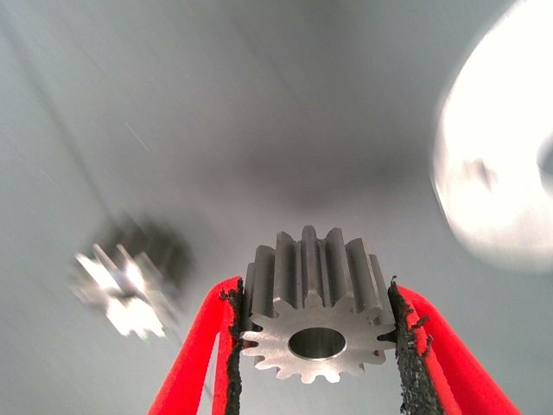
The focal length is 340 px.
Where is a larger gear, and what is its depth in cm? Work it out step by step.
Position in the image: (317, 317)
Opposite edges: (243, 304), (390, 304)
Apparent span = 390 - 243 = 147 px
Actual span ≈ 3.8 cm
Depth = focal length × actual span / apparent span = 340 × 3.8 / 147 = 8.8 cm
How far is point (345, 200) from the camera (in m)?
0.173
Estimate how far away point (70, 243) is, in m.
0.178
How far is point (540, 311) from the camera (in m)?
0.228
